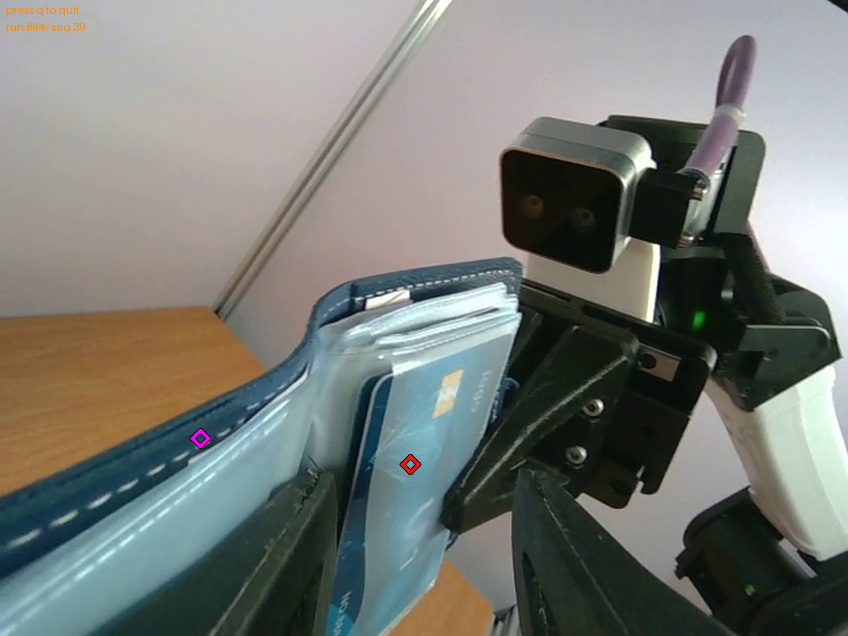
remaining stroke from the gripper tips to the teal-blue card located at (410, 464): 1.8 cm
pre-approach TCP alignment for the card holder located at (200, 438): left: 2.8 cm, then up: 2.9 cm
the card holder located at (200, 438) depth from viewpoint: 6.6 cm
